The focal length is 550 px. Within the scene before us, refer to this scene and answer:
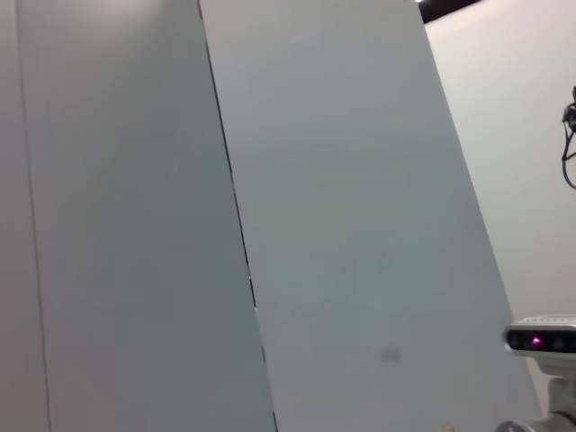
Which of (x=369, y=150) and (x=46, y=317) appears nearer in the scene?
(x=46, y=317)

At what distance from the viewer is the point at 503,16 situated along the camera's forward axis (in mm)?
2150

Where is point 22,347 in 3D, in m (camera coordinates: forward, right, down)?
(0.540, -0.253, 0.126)

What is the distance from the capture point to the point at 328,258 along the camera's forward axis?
935 millimetres

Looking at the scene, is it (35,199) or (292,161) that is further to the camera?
(292,161)

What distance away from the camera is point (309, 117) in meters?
1.01

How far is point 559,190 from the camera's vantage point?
6.818 ft

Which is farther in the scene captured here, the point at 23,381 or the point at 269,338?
the point at 269,338

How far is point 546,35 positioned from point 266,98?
1541 millimetres

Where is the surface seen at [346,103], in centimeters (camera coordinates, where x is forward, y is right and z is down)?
(100.6, 11.7, -21.0)

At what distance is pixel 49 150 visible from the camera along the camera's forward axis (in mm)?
653

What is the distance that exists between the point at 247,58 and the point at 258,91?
74 mm

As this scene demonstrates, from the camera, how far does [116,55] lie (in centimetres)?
81.9

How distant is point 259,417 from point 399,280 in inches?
12.28

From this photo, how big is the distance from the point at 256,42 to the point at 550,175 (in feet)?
4.88

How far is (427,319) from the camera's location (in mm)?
889

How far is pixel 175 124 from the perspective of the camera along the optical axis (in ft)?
2.96

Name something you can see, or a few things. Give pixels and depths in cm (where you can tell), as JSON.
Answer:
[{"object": "purple light", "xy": [537, 340]}, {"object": "plain white wall", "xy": [512, 134], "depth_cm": 212.8}]
